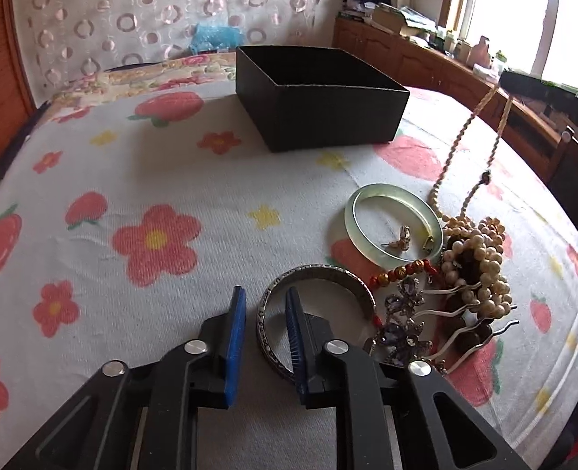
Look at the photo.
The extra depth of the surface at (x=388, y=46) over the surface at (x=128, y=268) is 126.4cm.
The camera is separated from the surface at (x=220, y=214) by 16.2cm.
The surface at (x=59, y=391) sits 8.0cm from the camera.
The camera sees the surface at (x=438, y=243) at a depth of 16.0cm.
